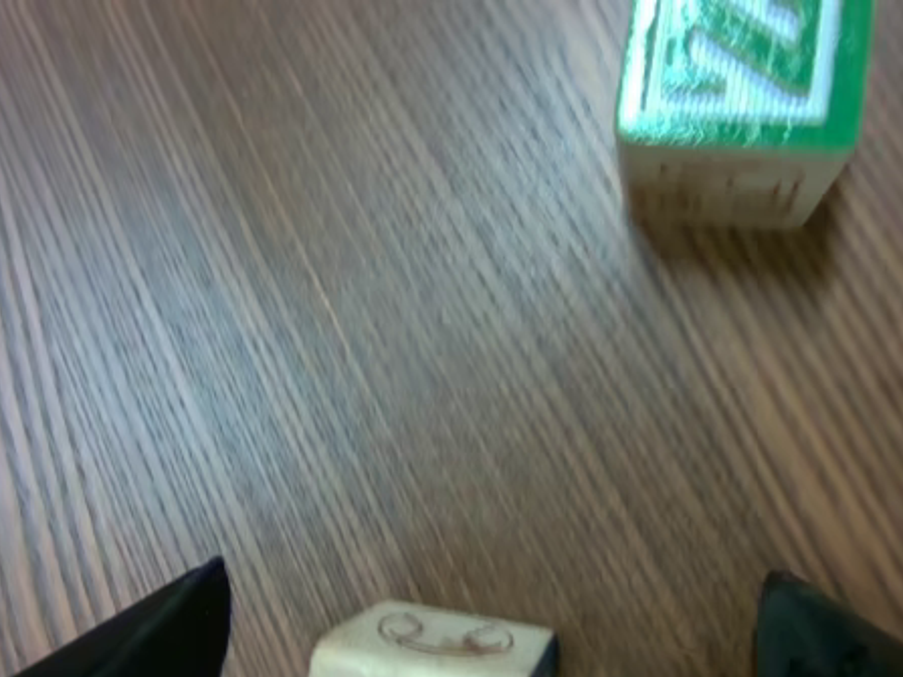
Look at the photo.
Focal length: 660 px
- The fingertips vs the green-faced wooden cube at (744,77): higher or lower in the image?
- lower
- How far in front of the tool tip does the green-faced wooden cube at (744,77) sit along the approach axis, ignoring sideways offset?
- 20mm
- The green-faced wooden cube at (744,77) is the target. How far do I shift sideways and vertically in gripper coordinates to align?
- 32mm to the right; 69mm up
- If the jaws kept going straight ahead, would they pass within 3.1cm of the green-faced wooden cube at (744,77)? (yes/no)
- no
